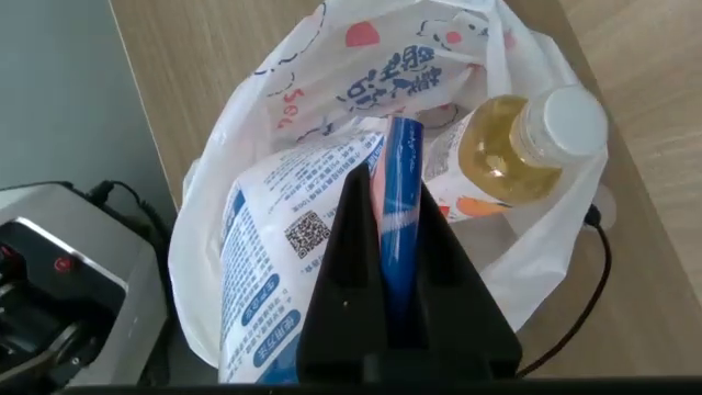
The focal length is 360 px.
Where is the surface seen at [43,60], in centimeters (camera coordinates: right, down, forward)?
(-79.5, -34.1, 94.1)

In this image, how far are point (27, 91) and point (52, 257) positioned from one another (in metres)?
0.508

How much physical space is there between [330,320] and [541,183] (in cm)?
17.5

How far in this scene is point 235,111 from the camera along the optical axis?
0.689ft

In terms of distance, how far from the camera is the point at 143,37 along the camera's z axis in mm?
314

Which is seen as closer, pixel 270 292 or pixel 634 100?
pixel 270 292

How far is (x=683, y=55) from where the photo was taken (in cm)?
33.0

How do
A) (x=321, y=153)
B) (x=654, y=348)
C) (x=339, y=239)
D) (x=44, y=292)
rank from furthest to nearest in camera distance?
(x=44, y=292) → (x=654, y=348) → (x=321, y=153) → (x=339, y=239)

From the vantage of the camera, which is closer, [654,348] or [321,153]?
[321,153]

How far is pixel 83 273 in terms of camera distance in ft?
2.300

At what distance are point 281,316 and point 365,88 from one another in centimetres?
21.0

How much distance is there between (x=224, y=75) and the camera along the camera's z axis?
322 mm

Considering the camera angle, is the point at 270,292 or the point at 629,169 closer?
the point at 270,292

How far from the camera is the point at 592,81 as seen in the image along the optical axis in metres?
0.404

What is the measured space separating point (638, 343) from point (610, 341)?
34mm

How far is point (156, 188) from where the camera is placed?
0.935 m

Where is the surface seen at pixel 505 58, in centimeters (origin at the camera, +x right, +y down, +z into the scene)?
(11.3, -9.6, 26.0)

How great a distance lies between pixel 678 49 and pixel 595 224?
17.5 centimetres

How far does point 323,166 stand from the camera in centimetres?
12.8

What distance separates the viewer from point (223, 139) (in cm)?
20.9

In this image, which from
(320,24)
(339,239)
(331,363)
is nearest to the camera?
(331,363)

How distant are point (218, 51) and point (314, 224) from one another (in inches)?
10.72

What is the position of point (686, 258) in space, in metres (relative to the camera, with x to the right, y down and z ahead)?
(0.362, 0.072, 0.384)
